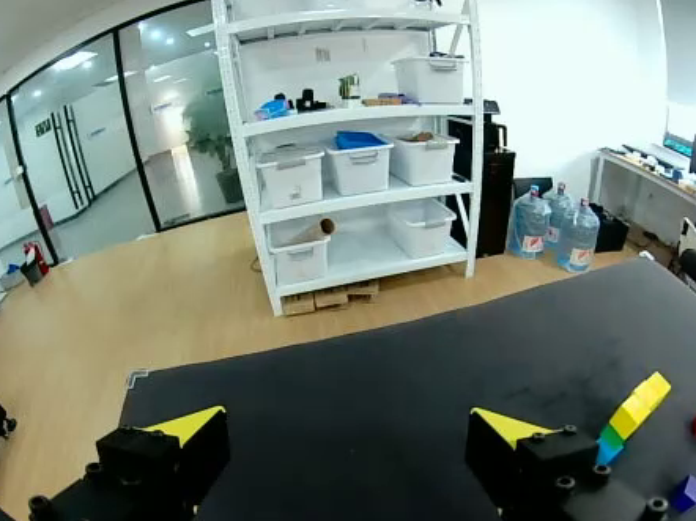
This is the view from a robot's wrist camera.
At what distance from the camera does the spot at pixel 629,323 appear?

~0.429 metres

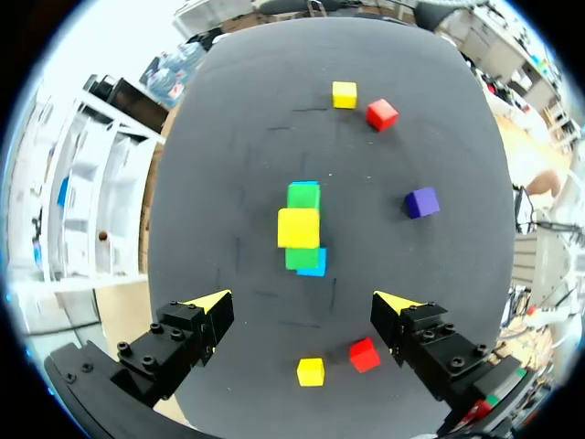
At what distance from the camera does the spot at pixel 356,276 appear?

~0.222 metres

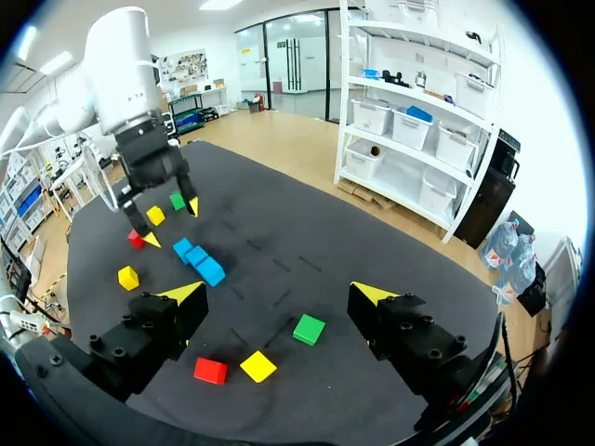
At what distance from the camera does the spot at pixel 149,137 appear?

~0.203 metres

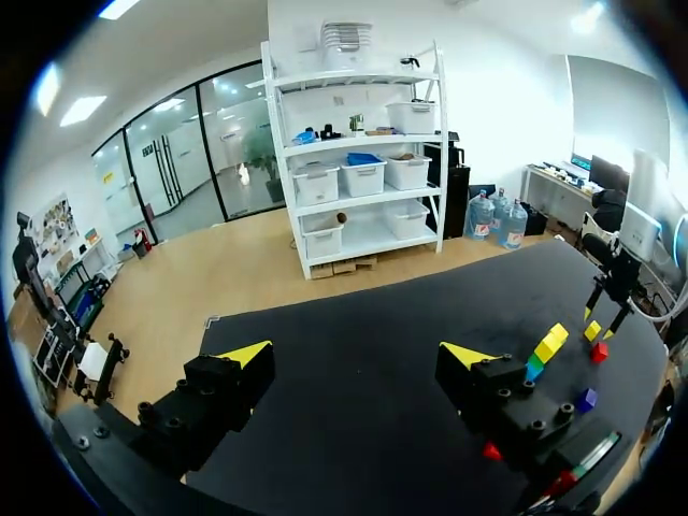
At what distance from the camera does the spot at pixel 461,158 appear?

~1.675 metres

